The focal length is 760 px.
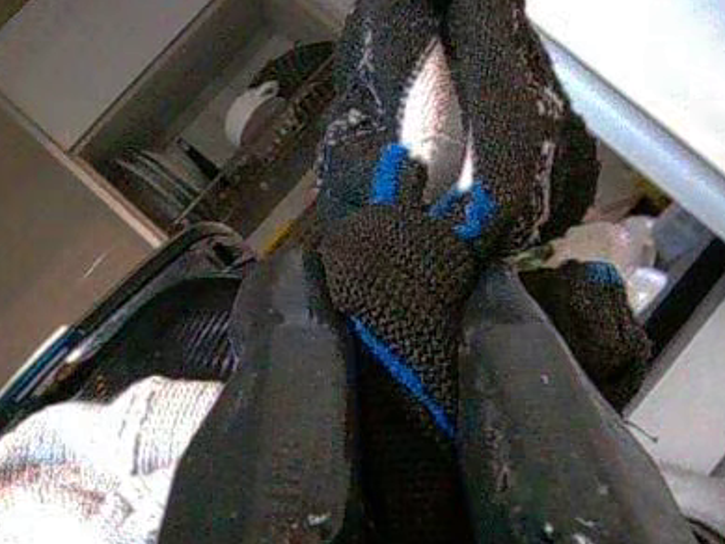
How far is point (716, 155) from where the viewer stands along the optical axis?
0.268m

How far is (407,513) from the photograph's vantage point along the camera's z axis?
0.245ft

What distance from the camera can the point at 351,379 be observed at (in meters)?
0.070

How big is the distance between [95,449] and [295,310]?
0.142 feet

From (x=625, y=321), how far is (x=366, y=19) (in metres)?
0.056

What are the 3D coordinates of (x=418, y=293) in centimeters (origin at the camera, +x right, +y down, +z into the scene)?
(0.6, 0.2, 7.9)

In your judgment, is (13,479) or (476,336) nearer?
(476,336)

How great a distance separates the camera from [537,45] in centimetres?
10.2

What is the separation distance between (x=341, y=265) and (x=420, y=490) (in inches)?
1.00

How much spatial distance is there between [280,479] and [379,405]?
1.7cm

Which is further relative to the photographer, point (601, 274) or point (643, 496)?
point (601, 274)

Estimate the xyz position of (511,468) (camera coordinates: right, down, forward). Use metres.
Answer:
(0.012, 0.016, 0.063)

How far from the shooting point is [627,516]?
0.195 ft

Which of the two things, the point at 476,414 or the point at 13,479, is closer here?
the point at 476,414

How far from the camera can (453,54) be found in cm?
10.0

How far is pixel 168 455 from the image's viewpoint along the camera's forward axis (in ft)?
0.316

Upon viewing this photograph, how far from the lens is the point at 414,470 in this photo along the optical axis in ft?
0.245

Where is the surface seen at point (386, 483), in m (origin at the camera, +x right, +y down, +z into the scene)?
(0.002, 0.021, 0.075)

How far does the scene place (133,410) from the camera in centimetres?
10.3
